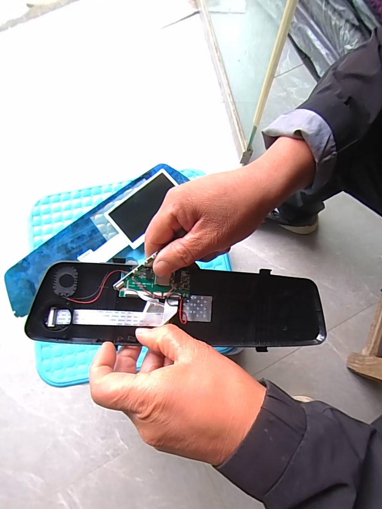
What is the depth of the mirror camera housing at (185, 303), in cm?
27.5
